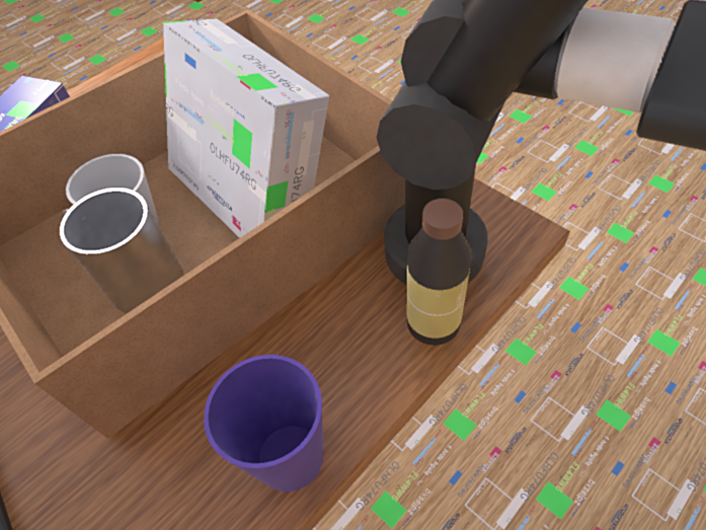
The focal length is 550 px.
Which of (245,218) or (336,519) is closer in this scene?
(245,218)

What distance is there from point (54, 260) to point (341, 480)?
1.339 feet

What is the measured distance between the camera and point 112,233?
0.572 meters

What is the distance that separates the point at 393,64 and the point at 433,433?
50.31 inches

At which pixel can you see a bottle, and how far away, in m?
[438, 274], 0.435 m

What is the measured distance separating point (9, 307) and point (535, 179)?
4.402ft

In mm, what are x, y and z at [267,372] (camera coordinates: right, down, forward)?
(-65, 82, 421)

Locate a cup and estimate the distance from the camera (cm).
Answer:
[268, 421], 46.9 cm

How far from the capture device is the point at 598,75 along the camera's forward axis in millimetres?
354

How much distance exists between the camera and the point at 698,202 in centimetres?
143.1

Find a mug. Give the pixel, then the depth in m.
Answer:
[127, 260], 0.506 m

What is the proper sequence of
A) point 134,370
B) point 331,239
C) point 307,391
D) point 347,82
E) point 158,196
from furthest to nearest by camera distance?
point 158,196, point 347,82, point 331,239, point 134,370, point 307,391

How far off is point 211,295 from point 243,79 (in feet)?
0.635

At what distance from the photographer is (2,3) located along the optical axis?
2319 millimetres

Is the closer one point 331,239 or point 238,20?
point 331,239

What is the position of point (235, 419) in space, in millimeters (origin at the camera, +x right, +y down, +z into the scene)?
(-91, 120, 427)

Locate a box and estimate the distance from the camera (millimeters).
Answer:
(238, 123), 521 millimeters

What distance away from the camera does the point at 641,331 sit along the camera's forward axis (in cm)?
122.2

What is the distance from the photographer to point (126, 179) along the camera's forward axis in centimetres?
62.4

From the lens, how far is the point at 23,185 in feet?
2.033

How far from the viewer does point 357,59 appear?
191.5 centimetres
